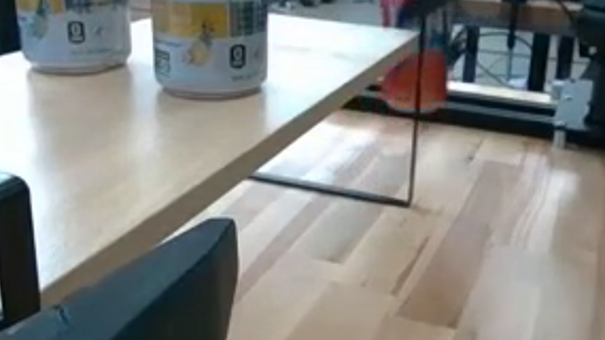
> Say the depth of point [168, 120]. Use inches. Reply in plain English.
From the look of it, point [168, 120] is 12.6 inches from the camera.
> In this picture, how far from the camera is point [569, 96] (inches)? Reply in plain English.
The z-distance from the camera to point [569, 96] is 28.2 inches.
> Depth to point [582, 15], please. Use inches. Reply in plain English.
Looking through the camera, point [582, 15] is about 26.2 inches away.
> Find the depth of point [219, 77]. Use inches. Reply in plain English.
Point [219, 77] has a depth from the camera of 13.5 inches.
